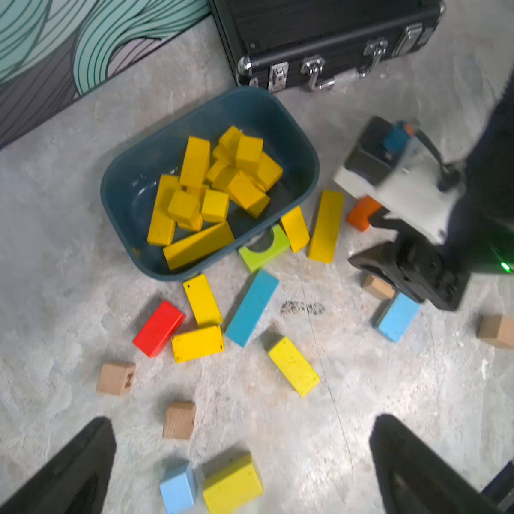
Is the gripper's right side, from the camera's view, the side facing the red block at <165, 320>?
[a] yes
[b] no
[b] no

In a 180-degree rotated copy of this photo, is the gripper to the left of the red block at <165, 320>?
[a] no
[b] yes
[b] yes

